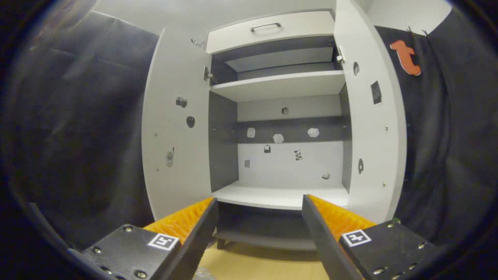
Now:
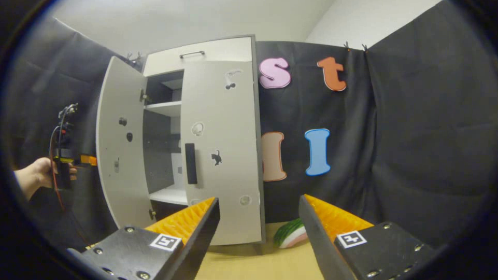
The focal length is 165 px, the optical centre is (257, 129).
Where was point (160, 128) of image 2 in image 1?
[226, 115]
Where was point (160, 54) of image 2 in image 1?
[225, 29]
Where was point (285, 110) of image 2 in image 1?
hidden
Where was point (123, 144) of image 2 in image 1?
[181, 130]
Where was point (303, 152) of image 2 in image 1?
hidden
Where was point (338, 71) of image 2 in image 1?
[411, 55]
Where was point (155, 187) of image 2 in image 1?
[218, 184]
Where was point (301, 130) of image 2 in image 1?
hidden
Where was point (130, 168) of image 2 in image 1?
[191, 161]
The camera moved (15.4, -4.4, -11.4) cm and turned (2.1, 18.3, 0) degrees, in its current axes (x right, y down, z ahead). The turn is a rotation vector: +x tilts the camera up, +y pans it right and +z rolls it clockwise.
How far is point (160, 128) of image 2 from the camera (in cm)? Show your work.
In image 1: (226, 115)
Lens distortion: too large to triangulate
Depth by eye ≈ 77.4 cm
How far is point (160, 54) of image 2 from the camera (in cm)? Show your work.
In image 1: (225, 29)
Lens distortion: too large to triangulate
Depth by eye ≈ 64.0 cm
